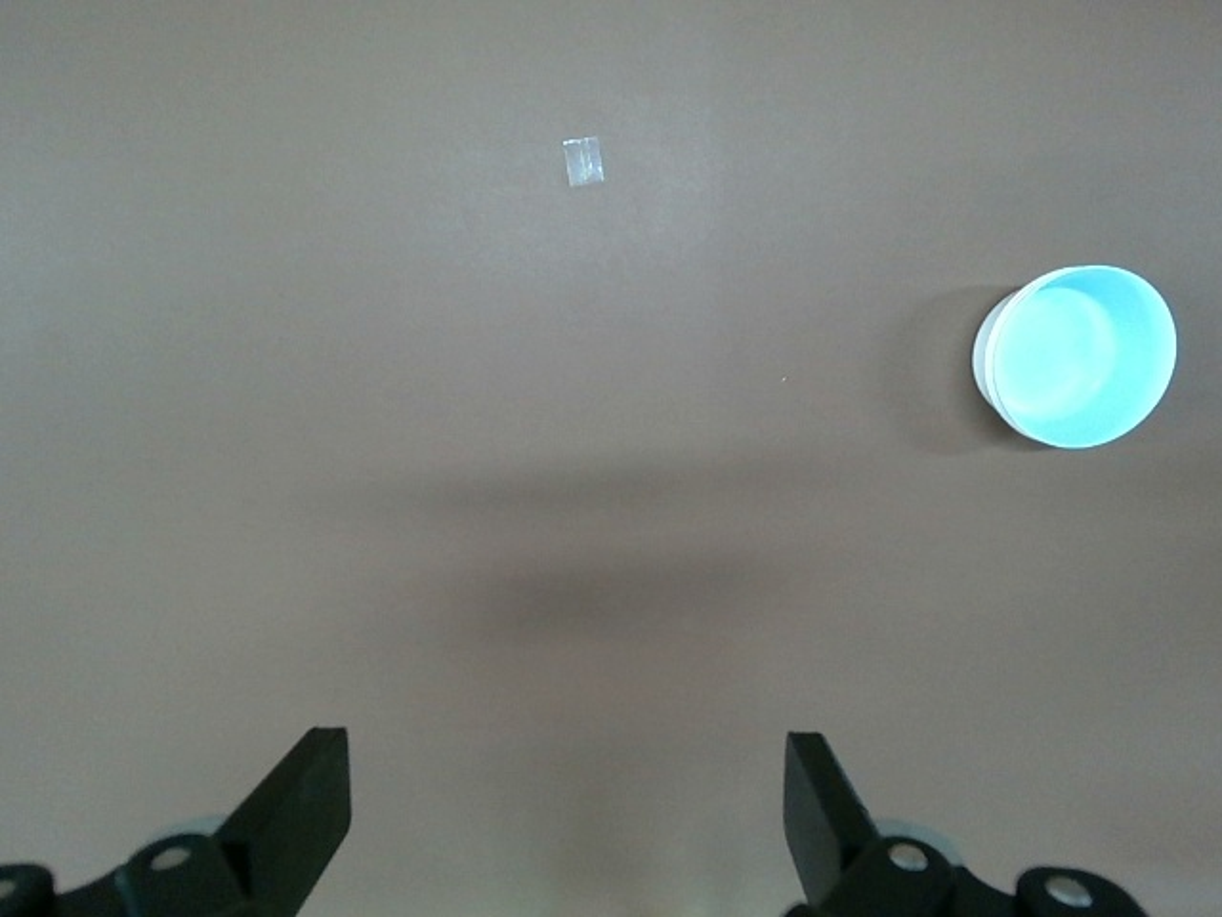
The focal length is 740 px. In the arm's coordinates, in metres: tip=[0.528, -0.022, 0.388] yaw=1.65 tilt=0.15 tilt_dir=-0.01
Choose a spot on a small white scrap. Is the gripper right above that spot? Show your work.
Small white scrap: pixel (583, 157)
Going straight down, the gripper lands at: (610, 426)
Offset right in the picture ≈ -0.015 m
Offset up in the picture ≈ 0.188 m
Picture right, in the arm's axes = (cos(yaw), sin(yaw)) = (cos(1.65), sin(1.65)) = (-0.079, 0.997)
Picture up, in the arm's axes = (-sin(yaw), cos(yaw)) = (-0.997, -0.079)
Move = offset right × picture right + offset up × picture up = -0.015 × (-0.079, 0.997) + 0.188 × (-0.997, -0.079) = (-0.186, -0.030) m
Target = tip + move = (0.528, -0.022) + (-0.186, -0.030) = (0.342, -0.052) m
Distance to move = √((-0.186)² + (-0.030)²) = 0.188 m
Lined up (within 0.02 m)? 0.188 ≥ 0.02, so no
